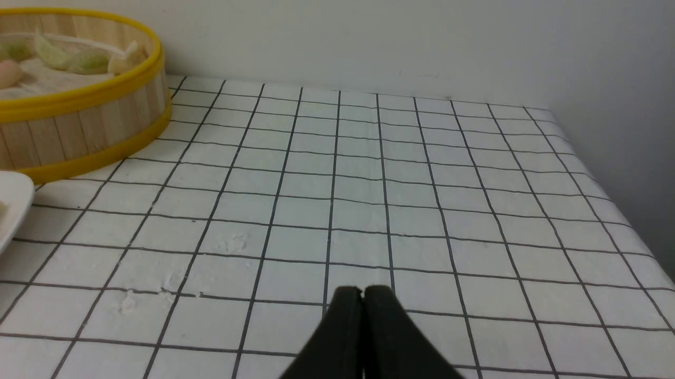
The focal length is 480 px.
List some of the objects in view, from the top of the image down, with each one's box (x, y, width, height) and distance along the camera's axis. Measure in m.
1. round wooden basket: [0, 8, 171, 176], 0.376 m
2. beige food piece: [34, 31, 38, 40], 0.512 m
3. beige food piece: [108, 41, 38, 34], 0.496 m
4. green vegetable: [0, 41, 32, 21], 0.521 m
5. green vegetable: [67, 50, 43, 25], 0.509 m
6. pink round food: [0, 59, 23, 30], 0.476 m
7. white plate: [0, 171, 34, 83], 0.352 m

